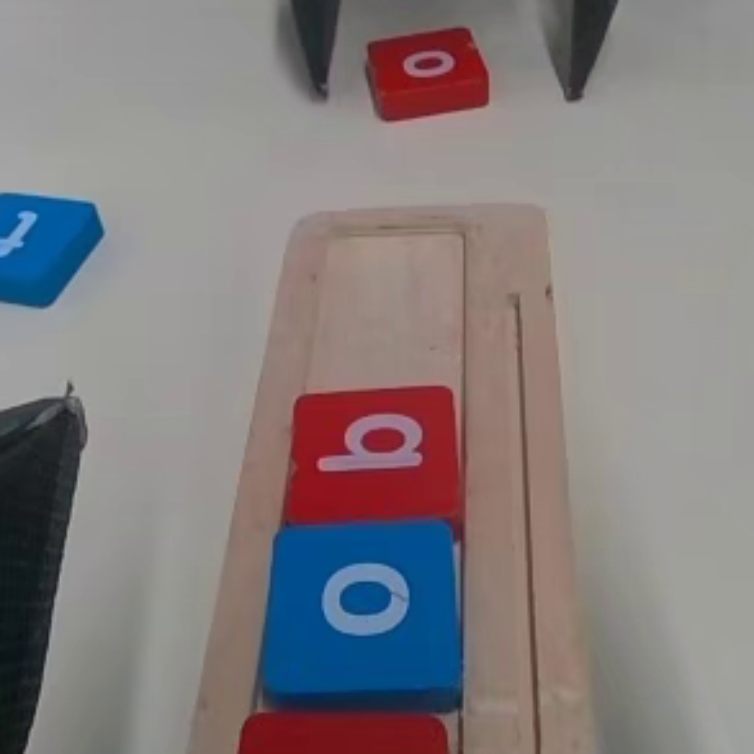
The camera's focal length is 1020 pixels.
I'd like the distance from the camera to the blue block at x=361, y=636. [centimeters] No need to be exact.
Somewhere near 13 cm.

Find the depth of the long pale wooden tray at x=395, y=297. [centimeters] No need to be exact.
It's about 19 cm away.

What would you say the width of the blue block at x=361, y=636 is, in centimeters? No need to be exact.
Somewhere near 3 cm.

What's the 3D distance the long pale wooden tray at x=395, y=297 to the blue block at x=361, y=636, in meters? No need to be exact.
Straight line: 0.07 m.

